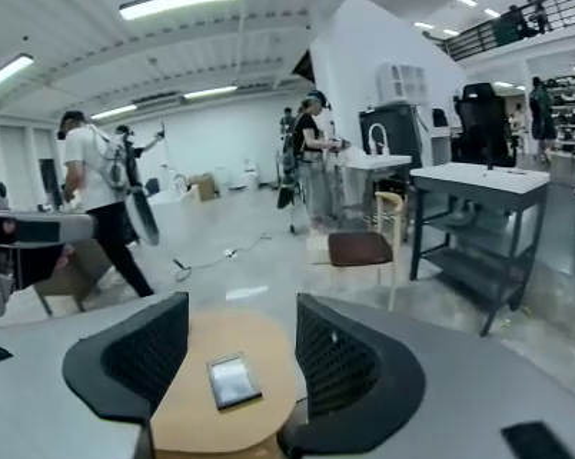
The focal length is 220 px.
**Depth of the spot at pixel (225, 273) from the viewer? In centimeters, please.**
about 191 cm

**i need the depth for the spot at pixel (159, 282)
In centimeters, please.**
about 178 cm

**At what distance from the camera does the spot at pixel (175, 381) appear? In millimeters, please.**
about 508 mm

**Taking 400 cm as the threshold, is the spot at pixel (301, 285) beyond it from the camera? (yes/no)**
no

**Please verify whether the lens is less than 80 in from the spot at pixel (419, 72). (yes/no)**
no

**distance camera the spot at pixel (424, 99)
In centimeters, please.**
about 330 cm

